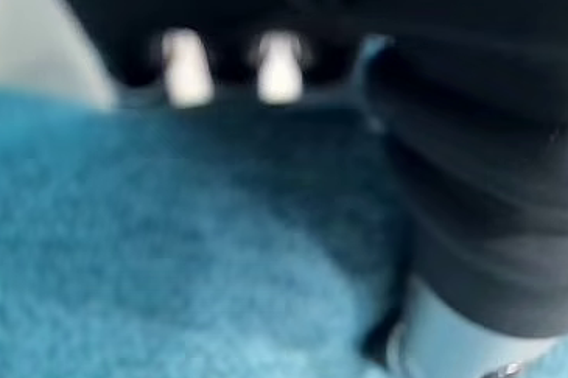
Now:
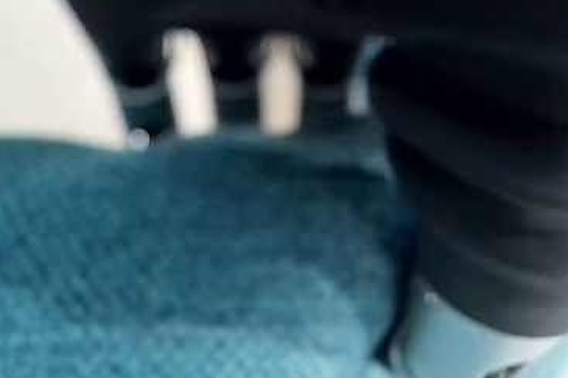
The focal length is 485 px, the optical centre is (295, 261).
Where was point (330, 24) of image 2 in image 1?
on the gripper
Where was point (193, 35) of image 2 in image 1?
on the gripper
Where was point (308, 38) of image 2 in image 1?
on the gripper
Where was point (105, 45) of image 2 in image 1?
on the gripper
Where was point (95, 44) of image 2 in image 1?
on the gripper
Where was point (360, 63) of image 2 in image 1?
on the gripper
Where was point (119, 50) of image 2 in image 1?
on the gripper
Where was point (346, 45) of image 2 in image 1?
on the gripper
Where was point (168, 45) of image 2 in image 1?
on the gripper
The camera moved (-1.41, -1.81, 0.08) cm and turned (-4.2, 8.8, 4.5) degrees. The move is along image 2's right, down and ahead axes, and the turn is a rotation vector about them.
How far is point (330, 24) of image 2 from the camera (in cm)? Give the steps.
Match in image 1: it moves with the camera, so can't triangulate
Depth by eye ≈ 7.6 cm
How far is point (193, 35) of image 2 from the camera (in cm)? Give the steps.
Match in image 1: it moves with the camera, so can't triangulate
Depth by eye ≈ 9.6 cm
